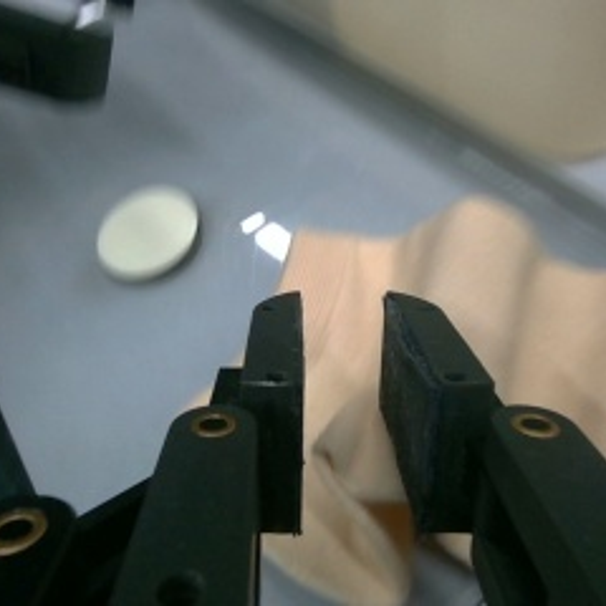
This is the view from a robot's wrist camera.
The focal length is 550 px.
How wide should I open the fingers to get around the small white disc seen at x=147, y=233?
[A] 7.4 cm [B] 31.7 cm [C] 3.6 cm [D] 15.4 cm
C
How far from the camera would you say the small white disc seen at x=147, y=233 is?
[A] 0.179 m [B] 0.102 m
A
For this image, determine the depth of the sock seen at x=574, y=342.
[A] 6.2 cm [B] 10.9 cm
B
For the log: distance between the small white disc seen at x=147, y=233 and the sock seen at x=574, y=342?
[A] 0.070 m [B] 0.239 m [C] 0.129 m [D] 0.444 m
C
